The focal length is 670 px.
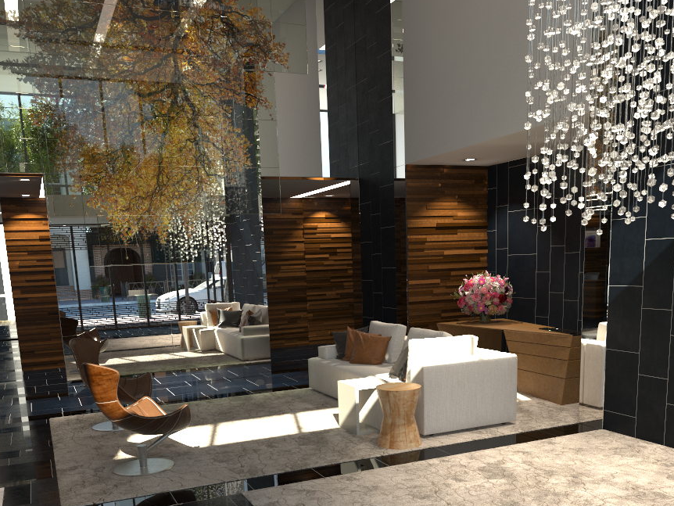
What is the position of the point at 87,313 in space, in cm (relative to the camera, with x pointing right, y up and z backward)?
(-326, -78, -879)

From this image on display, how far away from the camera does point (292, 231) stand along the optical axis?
13.1 metres

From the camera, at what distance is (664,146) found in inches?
219

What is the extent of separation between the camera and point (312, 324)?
13.2 metres

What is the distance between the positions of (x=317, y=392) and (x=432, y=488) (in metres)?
3.83

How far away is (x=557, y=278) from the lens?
842 centimetres

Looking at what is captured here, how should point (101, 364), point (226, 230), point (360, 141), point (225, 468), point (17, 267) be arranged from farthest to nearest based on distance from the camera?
1. point (17, 267)
2. point (360, 141)
3. point (226, 230)
4. point (101, 364)
5. point (225, 468)

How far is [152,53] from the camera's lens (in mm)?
8376

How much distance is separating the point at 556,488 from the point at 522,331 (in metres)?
3.39

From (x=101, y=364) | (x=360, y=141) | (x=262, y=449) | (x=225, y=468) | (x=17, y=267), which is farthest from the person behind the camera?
(x=17, y=267)

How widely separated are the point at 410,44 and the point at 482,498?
20.7 ft

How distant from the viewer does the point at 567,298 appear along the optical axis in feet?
27.1

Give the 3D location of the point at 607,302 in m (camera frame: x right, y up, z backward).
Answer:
(2.39, -0.44, -6.00)

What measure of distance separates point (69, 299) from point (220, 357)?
2.13 metres

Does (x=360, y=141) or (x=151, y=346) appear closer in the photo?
(x=151, y=346)

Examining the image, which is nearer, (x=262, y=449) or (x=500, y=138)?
(x=262, y=449)

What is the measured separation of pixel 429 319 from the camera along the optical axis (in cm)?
932

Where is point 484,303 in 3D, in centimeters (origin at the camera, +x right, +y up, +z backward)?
(186, -63, -857)

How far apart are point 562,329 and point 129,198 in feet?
17.1

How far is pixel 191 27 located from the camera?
8577 mm

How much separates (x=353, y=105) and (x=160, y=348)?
4.47 m

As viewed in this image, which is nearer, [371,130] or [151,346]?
[151,346]

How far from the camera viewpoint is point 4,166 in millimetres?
8499
